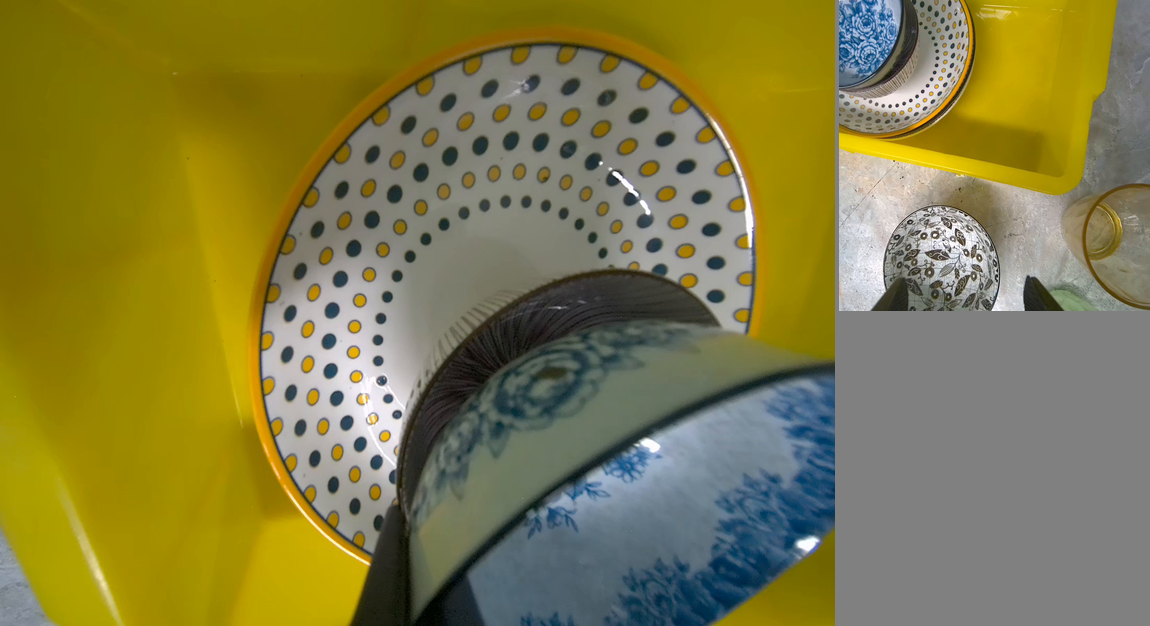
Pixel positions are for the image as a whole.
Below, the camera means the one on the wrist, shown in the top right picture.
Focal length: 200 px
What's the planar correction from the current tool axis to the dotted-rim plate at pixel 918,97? Left: 2.1 in, up: 2.0 in
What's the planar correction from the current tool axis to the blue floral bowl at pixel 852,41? Left: 4.4 in, up: 4.2 in
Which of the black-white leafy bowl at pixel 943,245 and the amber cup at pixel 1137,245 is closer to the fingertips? The black-white leafy bowl
